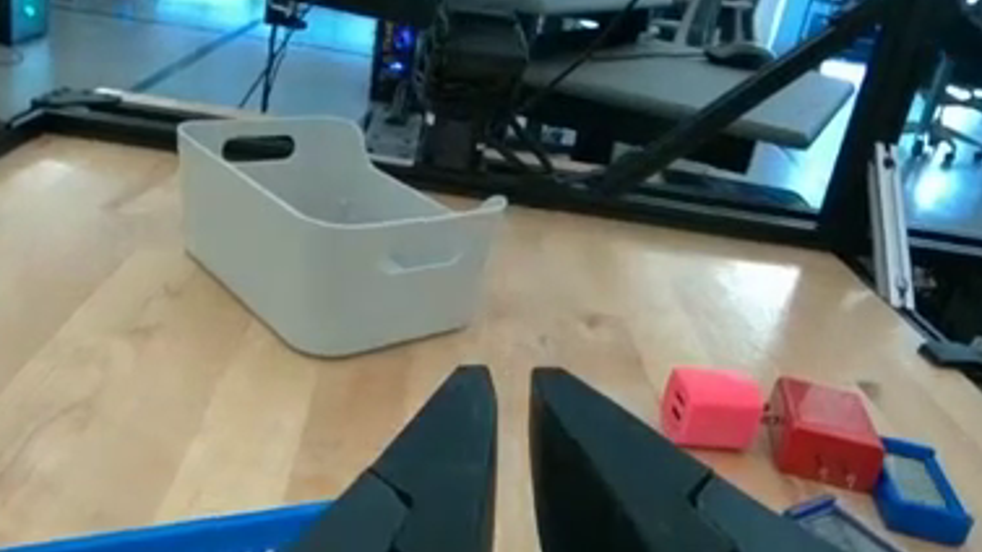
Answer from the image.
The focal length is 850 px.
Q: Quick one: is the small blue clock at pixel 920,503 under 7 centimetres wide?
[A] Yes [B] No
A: [A]
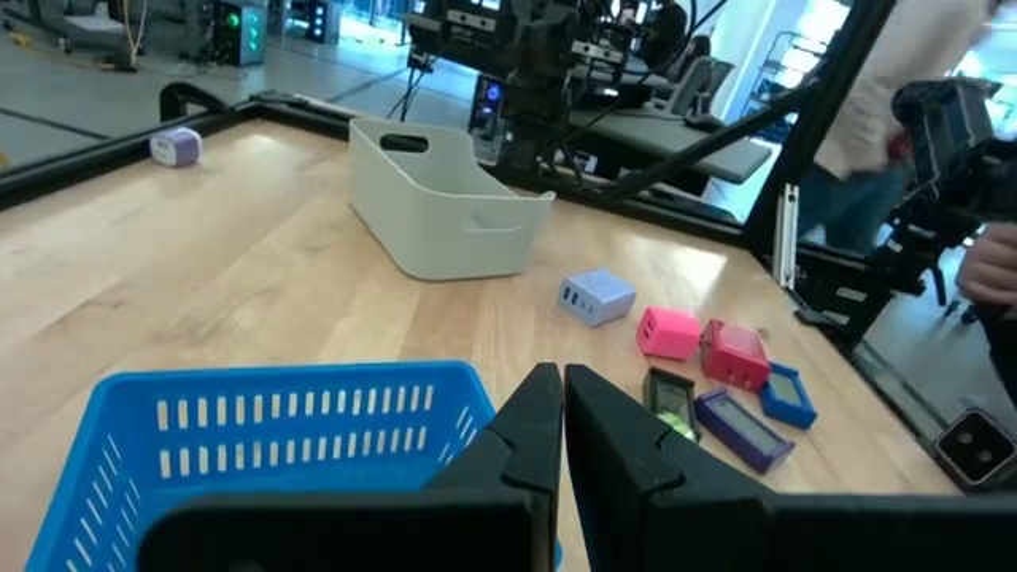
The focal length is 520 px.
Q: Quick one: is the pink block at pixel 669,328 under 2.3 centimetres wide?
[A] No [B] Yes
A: [A]
